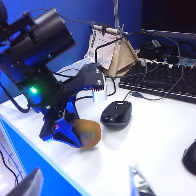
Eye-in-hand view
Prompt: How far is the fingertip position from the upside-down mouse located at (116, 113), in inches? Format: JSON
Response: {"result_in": 12.2}

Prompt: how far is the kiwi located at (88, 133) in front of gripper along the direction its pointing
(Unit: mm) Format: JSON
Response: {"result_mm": 190}

